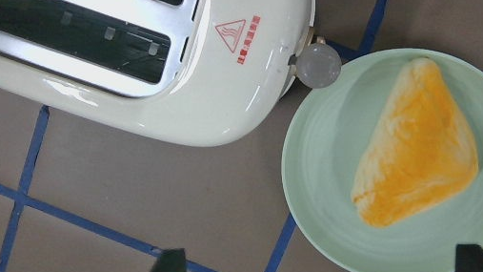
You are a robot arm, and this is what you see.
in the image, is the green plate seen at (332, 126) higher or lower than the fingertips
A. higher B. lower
A. higher
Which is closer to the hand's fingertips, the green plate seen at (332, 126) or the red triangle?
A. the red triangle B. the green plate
A. the red triangle
